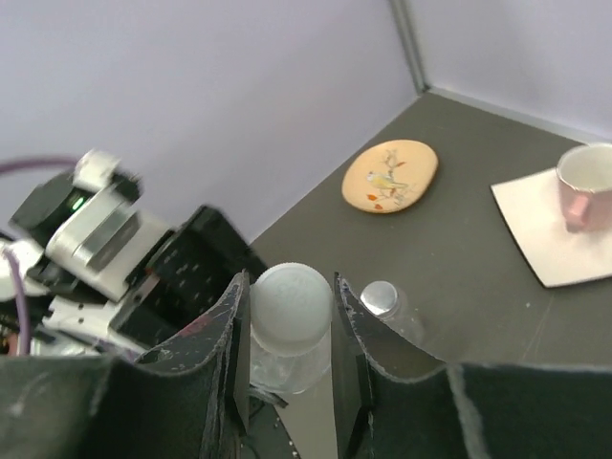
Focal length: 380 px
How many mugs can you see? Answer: There is one mug.
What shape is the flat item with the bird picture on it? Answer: Round, like a disc
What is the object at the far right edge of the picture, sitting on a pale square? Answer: A pink mug
Of the white cap at <293, 311> and the point at <396, 38>, which lies nearer to the camera? Return JSON. Answer: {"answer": "white cap at <293, 311>"}
